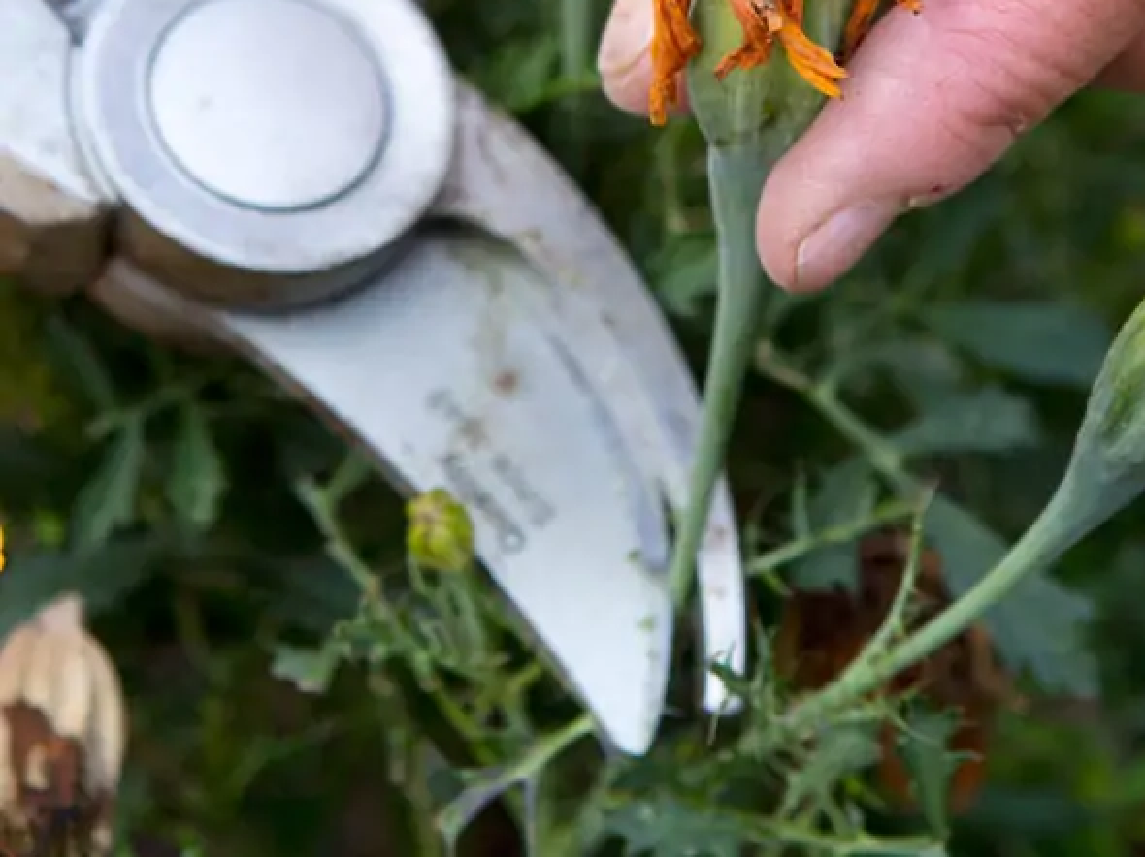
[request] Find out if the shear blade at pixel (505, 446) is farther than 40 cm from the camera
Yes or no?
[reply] No
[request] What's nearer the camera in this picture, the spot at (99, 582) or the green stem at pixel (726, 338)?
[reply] The green stem at pixel (726, 338)
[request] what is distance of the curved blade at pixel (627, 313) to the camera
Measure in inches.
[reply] 8.9 in
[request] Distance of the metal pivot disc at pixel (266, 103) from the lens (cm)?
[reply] 21.9 cm
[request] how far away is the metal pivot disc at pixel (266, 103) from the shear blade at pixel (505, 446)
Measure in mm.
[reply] 35 mm
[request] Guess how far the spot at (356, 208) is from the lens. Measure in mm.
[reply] 219 mm
